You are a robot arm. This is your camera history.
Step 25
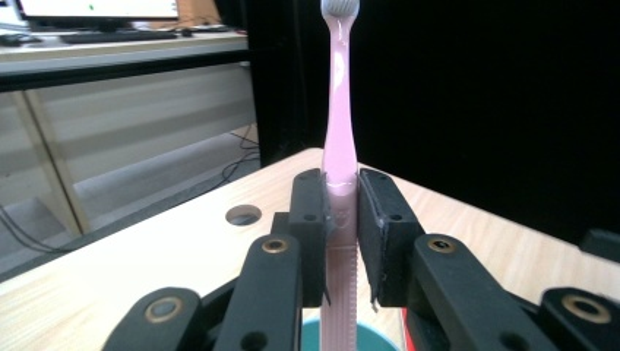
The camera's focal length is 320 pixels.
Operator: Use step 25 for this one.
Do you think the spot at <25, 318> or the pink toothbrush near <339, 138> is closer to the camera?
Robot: It's the pink toothbrush near <339, 138>.
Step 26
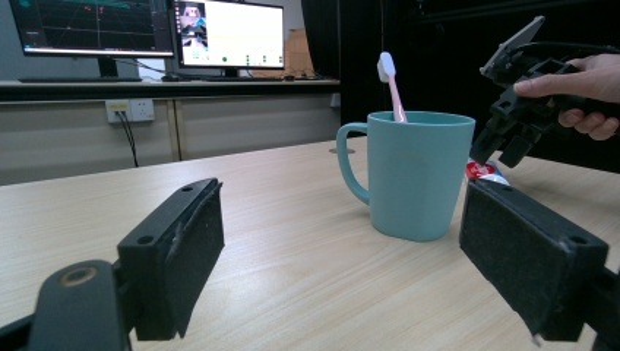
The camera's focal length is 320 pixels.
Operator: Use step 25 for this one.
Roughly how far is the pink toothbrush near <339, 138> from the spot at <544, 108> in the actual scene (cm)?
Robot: They're about 87.1 cm apart.
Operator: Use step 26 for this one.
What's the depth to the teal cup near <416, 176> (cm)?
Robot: Its depth is about 24.6 cm.
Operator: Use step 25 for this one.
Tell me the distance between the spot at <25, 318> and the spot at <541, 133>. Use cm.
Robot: Around 99.2 cm, point to point.
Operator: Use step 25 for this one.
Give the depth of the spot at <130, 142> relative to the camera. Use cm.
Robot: Roughly 131.1 cm from the viewpoint.
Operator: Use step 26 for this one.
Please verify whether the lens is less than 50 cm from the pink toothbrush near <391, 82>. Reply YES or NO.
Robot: YES
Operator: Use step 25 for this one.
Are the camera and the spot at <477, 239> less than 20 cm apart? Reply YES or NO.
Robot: NO
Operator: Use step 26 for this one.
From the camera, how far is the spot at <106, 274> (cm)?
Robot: It's about 6.1 cm away.
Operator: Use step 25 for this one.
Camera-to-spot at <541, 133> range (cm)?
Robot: Its depth is about 77.6 cm.
